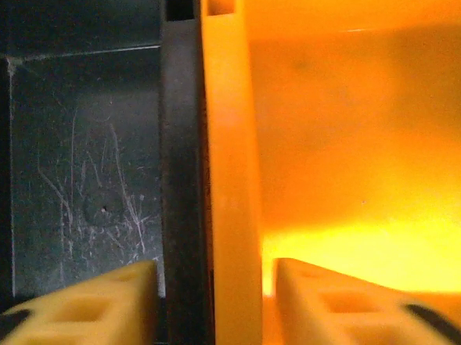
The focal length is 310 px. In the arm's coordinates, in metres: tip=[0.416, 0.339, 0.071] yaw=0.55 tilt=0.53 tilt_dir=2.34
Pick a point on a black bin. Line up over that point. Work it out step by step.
Black bin: pixel (77, 165)
Spot straight below the gripper: (216, 273)
Gap right in the picture: about -0.074 m
Gap up in the picture: about 0.037 m
Picture right, in the arm's axes = (cos(yaw), sin(yaw)) = (cos(0.55), sin(0.55)) = (0.853, 0.523)
Picture up, in the arm's axes = (-sin(yaw), cos(yaw)) = (-0.523, 0.853)
Move = gap right * picture right + gap up * picture up = -0.074 * (0.853, 0.523) + 0.037 * (-0.523, 0.853) = (-0.082, -0.007) m
New position = tip + move = (0.416, 0.339) + (-0.082, -0.007) = (0.334, 0.332) m
Distance to move = sqrt((-0.082)^2 + (-0.007)^2) = 0.082 m
Lined up before moving (within 0.02 m)? 0.082 >= 0.02, so no
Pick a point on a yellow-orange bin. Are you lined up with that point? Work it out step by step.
Yellow-orange bin: pixel (336, 125)
Spot straight below the gripper: (216, 273)
Gap right in the picture: about 0.050 m
Gap up in the picture: about 0.053 m
Picture right, in the arm's axes = (cos(yaw), sin(yaw)) = (cos(0.55), sin(0.55)) = (0.853, 0.523)
Picture up, in the arm's axes = (-sin(yaw), cos(yaw)) = (-0.523, 0.853)
Move = gap right * picture right + gap up * picture up = 0.050 * (0.853, 0.523) + 0.053 * (-0.523, 0.853) = (0.015, 0.071) m
New position = tip + move = (0.416, 0.339) + (0.015, 0.071) = (0.431, 0.410) m
Distance to move = sqrt(0.015^2 + 0.071^2) = 0.073 m
Lined up (within 0.02 m)? 0.073 >= 0.02, so no
